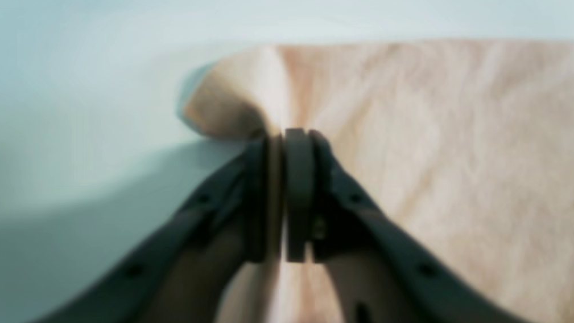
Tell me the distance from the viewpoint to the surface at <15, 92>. 4.5in
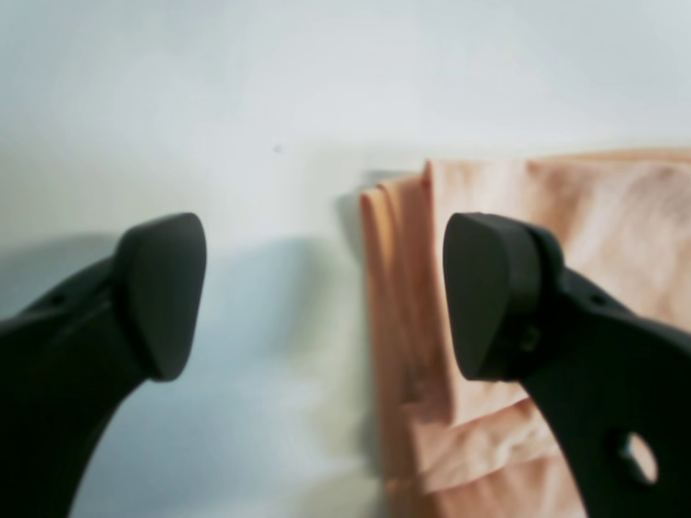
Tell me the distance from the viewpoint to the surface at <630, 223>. 6.2in
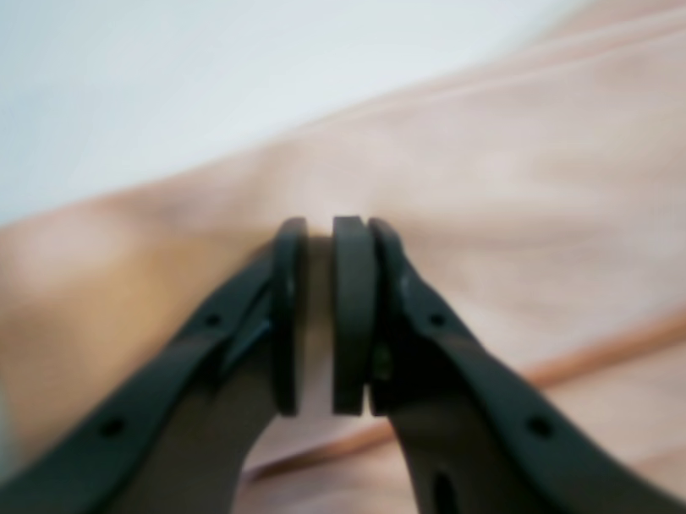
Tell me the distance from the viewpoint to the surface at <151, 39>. 5.6in
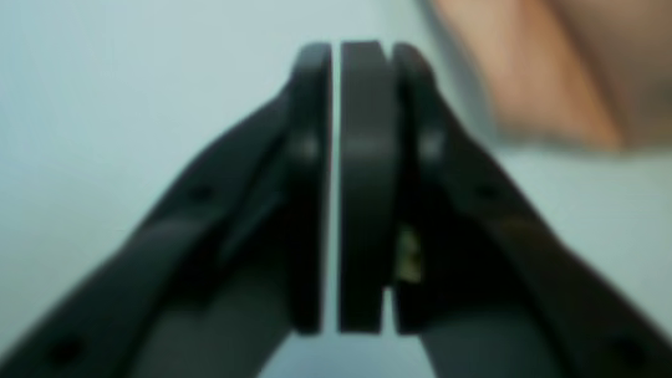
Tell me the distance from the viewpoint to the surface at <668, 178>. 6.3in
